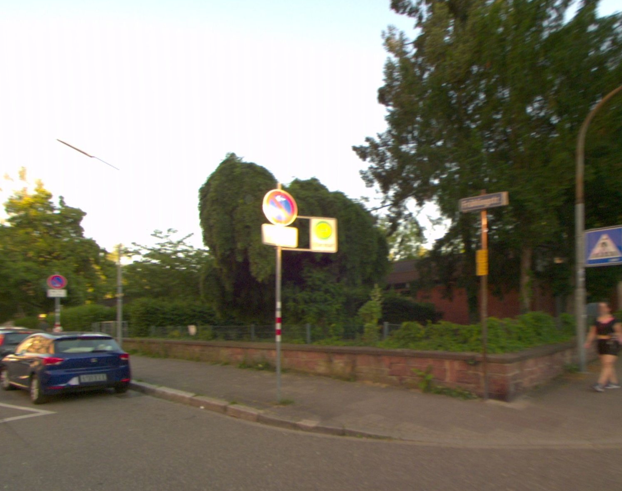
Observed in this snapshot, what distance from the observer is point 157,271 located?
65.3ft

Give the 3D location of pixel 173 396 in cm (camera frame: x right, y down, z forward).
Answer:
(-289, 321, 802)

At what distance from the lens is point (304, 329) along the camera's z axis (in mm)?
11297

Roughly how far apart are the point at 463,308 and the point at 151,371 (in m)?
15.4

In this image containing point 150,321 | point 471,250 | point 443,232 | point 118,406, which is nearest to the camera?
point 118,406

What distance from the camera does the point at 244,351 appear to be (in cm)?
1077

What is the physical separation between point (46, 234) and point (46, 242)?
2.49 metres

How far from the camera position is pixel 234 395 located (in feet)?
25.3

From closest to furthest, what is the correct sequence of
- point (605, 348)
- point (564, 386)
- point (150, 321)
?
point (605, 348) < point (564, 386) < point (150, 321)

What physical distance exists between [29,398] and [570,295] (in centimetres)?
1820

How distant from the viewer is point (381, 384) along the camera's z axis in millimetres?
7206

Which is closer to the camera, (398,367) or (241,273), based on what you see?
(398,367)

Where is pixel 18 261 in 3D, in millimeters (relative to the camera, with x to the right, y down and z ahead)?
(-25317, 1825, 37086)

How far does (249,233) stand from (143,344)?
9.72 m

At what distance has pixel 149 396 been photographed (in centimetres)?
842

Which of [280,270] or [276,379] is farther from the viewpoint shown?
[280,270]

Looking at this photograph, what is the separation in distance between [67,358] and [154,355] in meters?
7.45

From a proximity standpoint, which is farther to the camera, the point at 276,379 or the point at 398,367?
the point at 276,379

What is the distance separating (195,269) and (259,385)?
484 inches

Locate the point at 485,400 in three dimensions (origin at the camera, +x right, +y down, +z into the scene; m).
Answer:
(2.83, 2.46, 5.52)

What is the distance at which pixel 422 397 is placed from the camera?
6.40 m

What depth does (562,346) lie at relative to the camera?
8.00 m

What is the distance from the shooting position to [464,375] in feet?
19.6
